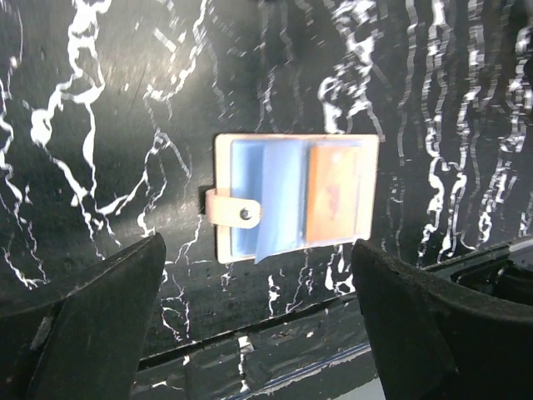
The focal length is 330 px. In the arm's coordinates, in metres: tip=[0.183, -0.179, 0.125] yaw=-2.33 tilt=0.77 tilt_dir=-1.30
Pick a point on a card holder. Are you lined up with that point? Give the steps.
Card holder: at (291, 192)
Going straight down, the gripper lands at: (191, 196)
Error right in the image: about 0.081 m
Error up in the image: about -0.001 m
Image right, in the arm's axes = (cos(yaw), sin(yaw)) = (cos(-2.33), sin(-2.33)) = (-0.688, -0.725)
Image up, in the arm's axes = (-sin(yaw), cos(yaw)) = (0.725, -0.688)
Move = error right * image right + error up * image up = 0.081 * (-0.688, -0.725) + (-0.001) * (0.725, -0.688) = (-0.056, -0.058) m
Goal = tip + move = (0.183, -0.179) + (-0.056, -0.058) = (0.127, -0.237) m
Length of the move = sqrt((-0.056)^2 + (-0.058)^2) = 0.081 m
Lined up (within 0.02 m)? 0.081 >= 0.02, so no
